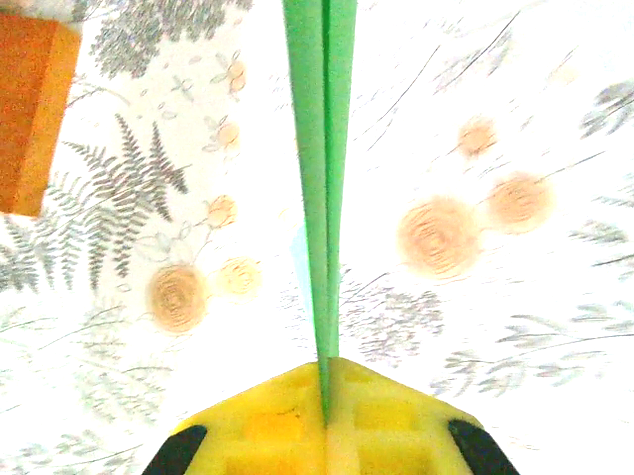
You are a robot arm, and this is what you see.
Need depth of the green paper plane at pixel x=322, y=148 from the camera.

6.9 cm

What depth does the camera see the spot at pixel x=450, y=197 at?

19.1 cm

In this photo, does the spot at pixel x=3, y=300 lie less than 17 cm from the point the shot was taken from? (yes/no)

no

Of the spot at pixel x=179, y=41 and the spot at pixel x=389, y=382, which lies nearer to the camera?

the spot at pixel x=389, y=382

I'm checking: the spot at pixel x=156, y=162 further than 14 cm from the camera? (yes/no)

yes

